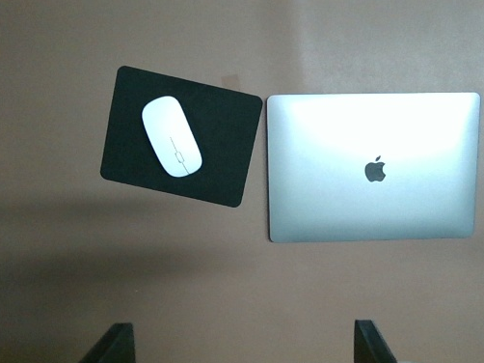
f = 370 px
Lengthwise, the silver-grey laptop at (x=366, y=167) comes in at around 30.4 cm.
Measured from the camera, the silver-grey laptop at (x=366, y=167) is 53.7 cm away.
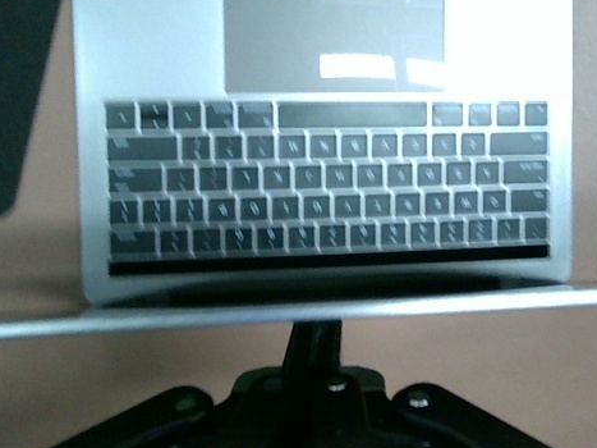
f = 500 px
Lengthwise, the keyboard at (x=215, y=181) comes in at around 27.2 cm.
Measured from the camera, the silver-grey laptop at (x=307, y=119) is 30.0 cm away.
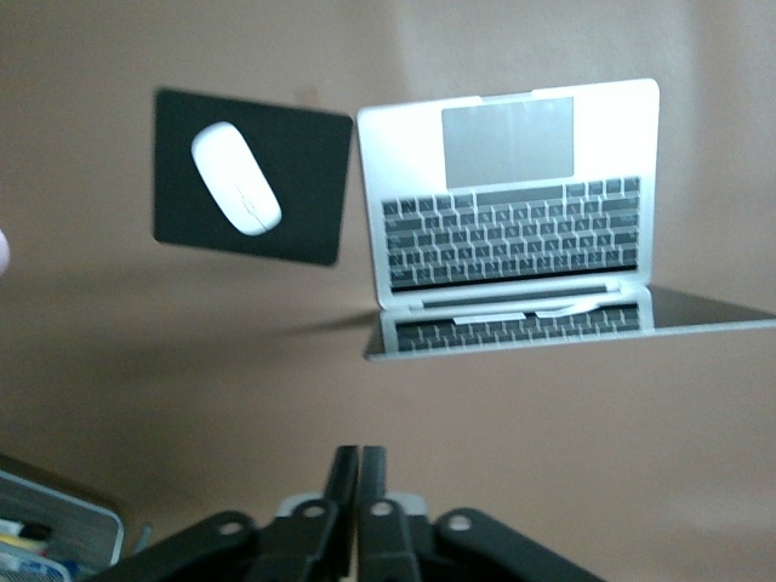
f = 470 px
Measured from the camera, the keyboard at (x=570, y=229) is 50.4 cm away.
